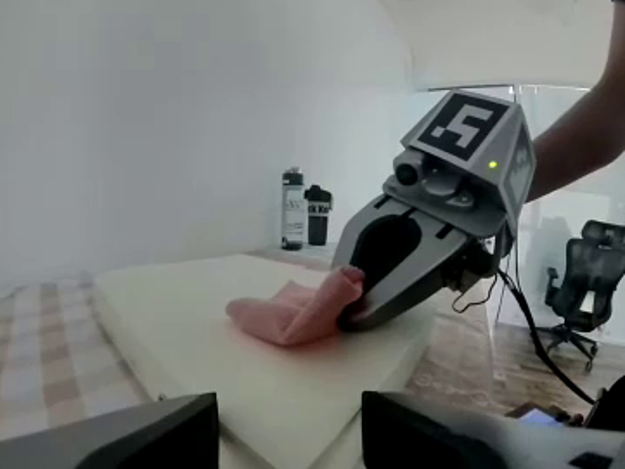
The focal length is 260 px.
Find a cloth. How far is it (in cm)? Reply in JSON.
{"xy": [288, 315], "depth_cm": 16.3}
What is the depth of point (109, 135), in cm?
45.8
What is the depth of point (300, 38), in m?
0.815
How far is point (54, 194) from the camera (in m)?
0.399
